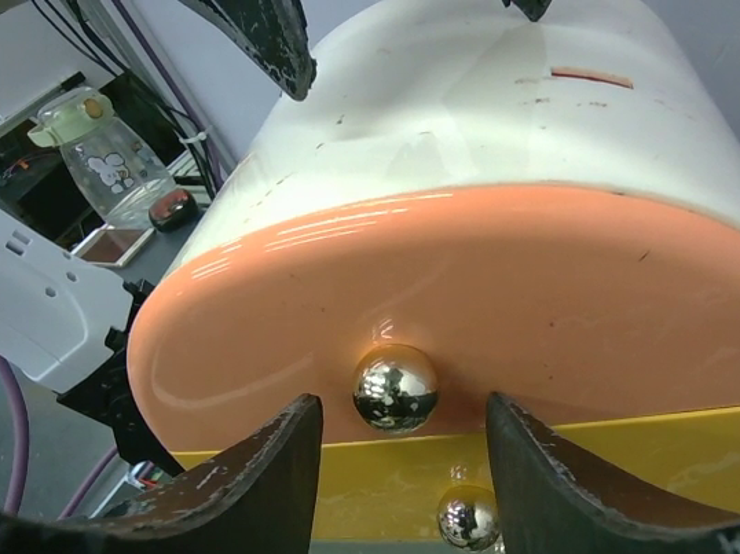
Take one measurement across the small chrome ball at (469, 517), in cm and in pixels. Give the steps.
Physical span ≈ 1.9 cm
Edge pixels: (469, 487), (469, 550)
Span in pixels = 550 − 487 = 63 px
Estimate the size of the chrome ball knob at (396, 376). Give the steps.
Physical span ≈ 2.1 cm
Edge pixels: (396, 345), (396, 432)
Span in pixels = 432 − 345 = 87 px
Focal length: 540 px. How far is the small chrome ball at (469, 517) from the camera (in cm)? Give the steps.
Distance = focal length × physical span / span in pixels = 540 × 1.9 / 63 = 16.3 cm
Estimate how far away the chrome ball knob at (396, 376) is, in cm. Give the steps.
Distance = focal length × physical span / span in pixels = 540 × 2.1 / 87 = 13.0 cm
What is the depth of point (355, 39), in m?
0.201
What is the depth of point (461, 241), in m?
0.111
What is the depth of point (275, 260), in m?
0.123
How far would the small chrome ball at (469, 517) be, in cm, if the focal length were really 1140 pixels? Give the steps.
Distance = focal length × physical span / span in pixels = 1140 × 1.9 / 63 = 34.4 cm
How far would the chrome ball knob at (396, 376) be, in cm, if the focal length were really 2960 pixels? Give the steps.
Distance = focal length × physical span / span in pixels = 2960 × 2.1 / 87 = 71.4 cm
